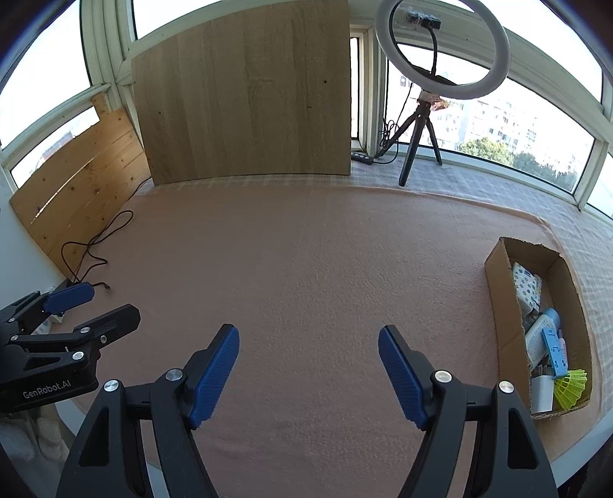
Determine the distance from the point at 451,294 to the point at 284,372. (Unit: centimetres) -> 24.5 cm.
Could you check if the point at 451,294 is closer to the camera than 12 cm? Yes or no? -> No.
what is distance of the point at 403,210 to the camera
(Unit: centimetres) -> 40.0 cm.
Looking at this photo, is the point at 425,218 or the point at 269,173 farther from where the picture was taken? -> The point at 269,173.
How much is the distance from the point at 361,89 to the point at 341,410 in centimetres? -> 60.9 cm.
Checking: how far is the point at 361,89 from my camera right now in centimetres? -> 42.9 cm.
